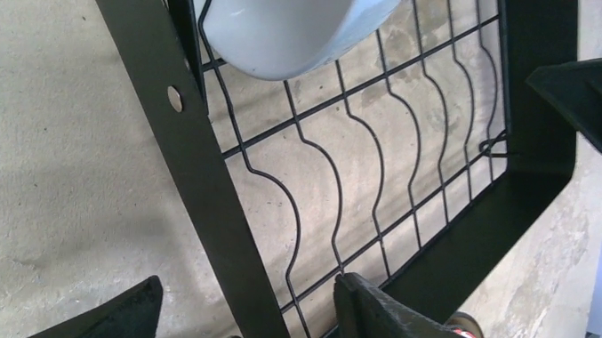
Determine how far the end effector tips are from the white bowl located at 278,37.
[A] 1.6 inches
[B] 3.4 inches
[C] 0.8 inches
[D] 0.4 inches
B

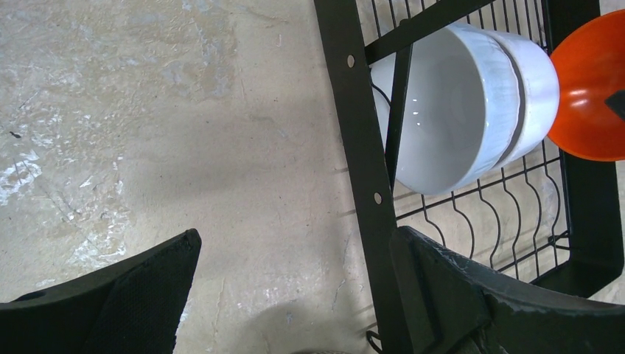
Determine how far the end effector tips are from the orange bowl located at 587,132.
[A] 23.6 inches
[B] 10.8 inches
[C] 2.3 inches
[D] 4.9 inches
B

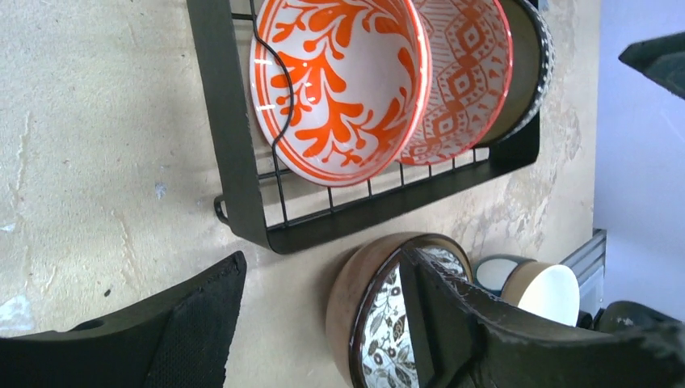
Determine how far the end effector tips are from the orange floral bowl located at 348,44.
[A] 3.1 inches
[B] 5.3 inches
B

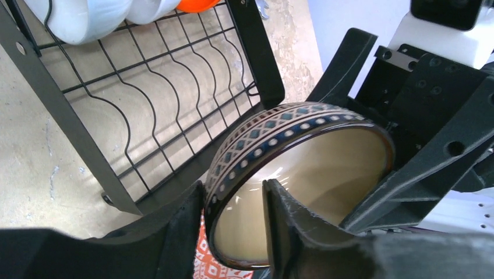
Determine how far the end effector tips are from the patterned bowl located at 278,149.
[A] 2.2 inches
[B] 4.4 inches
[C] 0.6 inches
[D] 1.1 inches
A

